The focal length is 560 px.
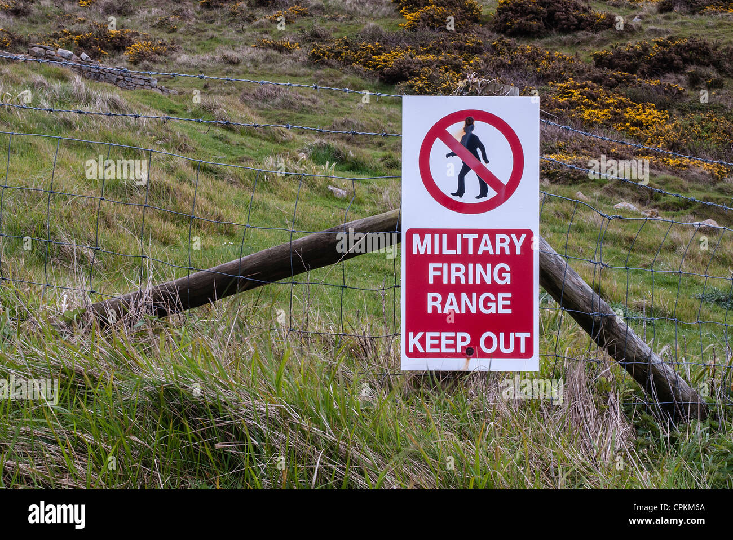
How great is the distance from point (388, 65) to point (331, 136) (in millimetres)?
7861

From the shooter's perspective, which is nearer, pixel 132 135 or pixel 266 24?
pixel 132 135

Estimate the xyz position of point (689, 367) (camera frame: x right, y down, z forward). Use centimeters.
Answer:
(184, 56, 321)

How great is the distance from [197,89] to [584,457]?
1586 cm

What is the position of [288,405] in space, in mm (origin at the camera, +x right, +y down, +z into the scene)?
(-320, 553, 2305)

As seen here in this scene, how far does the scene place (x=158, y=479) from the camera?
2164 mm

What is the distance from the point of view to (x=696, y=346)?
4.88m

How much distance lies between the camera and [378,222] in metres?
2.69

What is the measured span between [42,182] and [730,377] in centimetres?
607

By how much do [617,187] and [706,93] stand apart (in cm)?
787

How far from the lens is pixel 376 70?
1995cm

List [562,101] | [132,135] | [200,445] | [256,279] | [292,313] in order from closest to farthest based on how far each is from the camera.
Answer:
[200,445]
[256,279]
[292,313]
[132,135]
[562,101]

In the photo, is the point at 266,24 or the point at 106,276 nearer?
the point at 106,276

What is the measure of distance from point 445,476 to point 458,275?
866 millimetres

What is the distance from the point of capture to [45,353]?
2547 millimetres

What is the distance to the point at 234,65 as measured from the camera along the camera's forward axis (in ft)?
67.6

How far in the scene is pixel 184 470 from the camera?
7.25 feet

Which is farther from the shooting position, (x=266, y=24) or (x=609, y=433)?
(x=266, y=24)

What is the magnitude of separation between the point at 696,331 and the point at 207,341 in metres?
4.92

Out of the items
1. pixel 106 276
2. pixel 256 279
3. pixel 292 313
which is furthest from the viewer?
pixel 106 276

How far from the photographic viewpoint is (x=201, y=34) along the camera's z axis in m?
24.2

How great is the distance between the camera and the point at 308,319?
300cm

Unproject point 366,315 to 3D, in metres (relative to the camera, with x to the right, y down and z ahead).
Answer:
(0.00, 0.28, 3.46)
